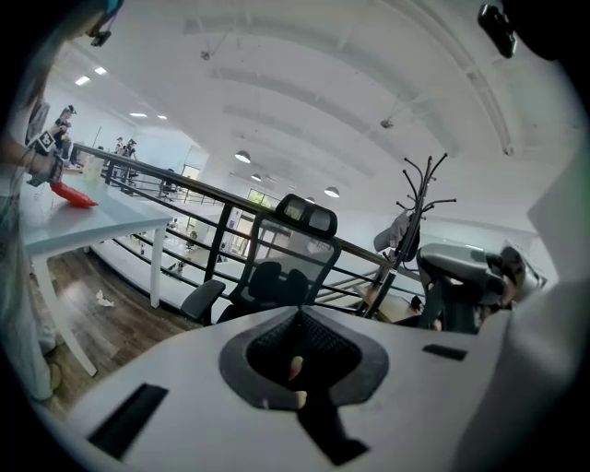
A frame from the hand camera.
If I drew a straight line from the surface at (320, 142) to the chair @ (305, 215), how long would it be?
approximately 403 cm

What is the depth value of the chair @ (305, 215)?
approximately 80 cm

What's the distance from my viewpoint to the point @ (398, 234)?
approximately 67 cm

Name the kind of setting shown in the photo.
An indoor upper level with railings

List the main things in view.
Office chair, white table, railing, coat rack, hanging lamps, person, red object

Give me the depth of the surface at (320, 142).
approximately 370 cm

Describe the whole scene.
A fisheye view shows a bright indoor space with a curved white ceiling, hanging lamps and a dark railing overlooking a lower area. A mesh office chair stands near the railing, with a coat rack to its right and a white table to its left, where a person is holding something red. In the foreground is a pale surface with a dark, pointed object and black strips on it.

